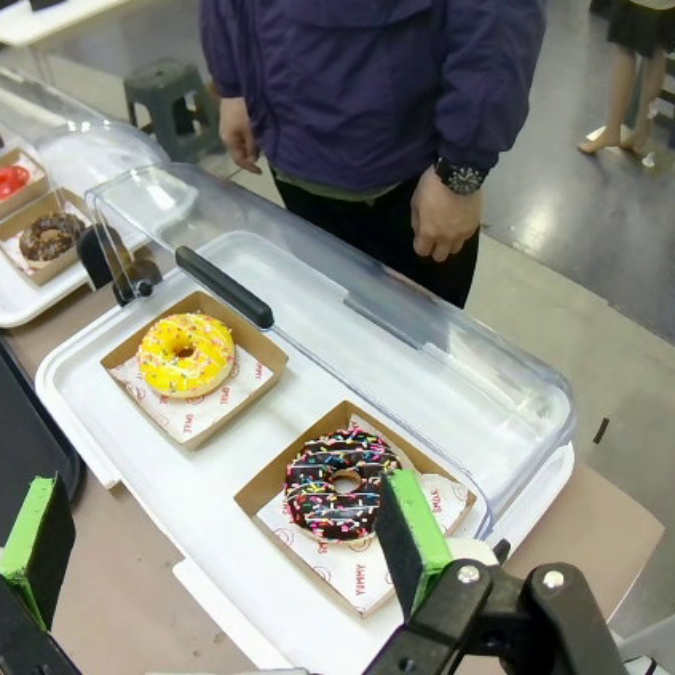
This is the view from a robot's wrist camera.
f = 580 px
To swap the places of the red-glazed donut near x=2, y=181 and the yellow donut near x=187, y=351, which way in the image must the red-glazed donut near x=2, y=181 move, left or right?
right
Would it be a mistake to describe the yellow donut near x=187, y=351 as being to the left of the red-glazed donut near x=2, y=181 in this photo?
yes
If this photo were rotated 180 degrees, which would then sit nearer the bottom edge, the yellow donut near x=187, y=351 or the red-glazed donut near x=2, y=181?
the red-glazed donut
